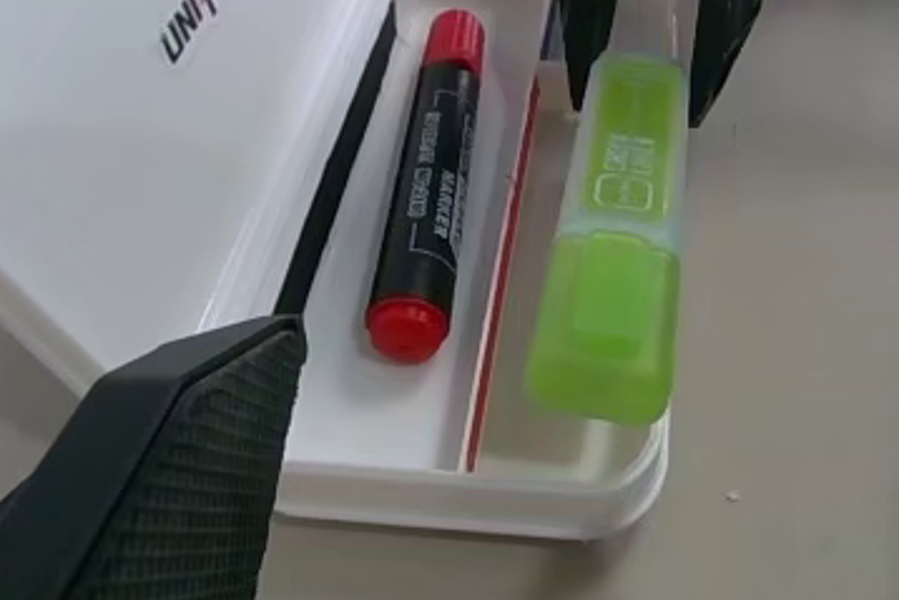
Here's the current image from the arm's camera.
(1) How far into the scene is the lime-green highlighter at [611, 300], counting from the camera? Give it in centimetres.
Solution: It's about 16.8 centimetres away.
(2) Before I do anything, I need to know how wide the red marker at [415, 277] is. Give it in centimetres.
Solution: 1.7 centimetres, roughly.
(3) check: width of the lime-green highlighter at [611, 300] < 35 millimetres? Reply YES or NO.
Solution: YES
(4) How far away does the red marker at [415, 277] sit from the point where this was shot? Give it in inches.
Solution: 8.7 inches from the camera.
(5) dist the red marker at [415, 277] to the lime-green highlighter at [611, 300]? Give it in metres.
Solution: Somewhere around 0.068 metres.
